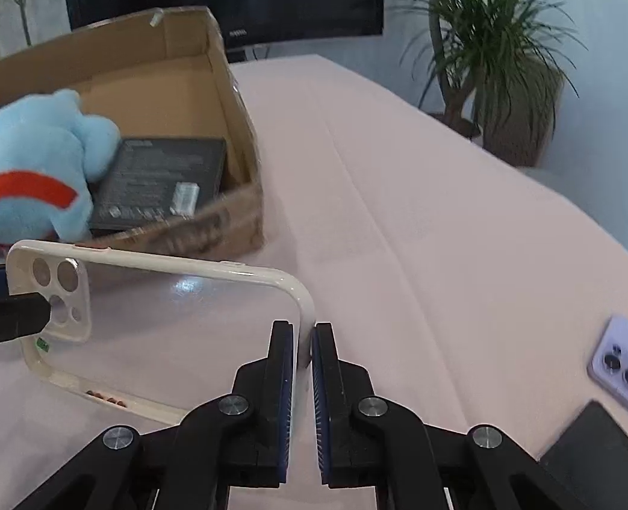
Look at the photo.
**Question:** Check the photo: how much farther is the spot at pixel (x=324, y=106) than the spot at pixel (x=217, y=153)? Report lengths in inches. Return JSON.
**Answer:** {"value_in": 10.7}

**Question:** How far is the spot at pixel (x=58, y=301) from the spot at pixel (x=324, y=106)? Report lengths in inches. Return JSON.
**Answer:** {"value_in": 20.4}

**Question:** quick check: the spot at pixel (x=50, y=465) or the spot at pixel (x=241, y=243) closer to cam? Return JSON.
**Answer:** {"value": "spot at pixel (x=50, y=465)"}

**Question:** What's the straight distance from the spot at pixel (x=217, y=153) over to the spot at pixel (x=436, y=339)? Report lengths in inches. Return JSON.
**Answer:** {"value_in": 8.6}

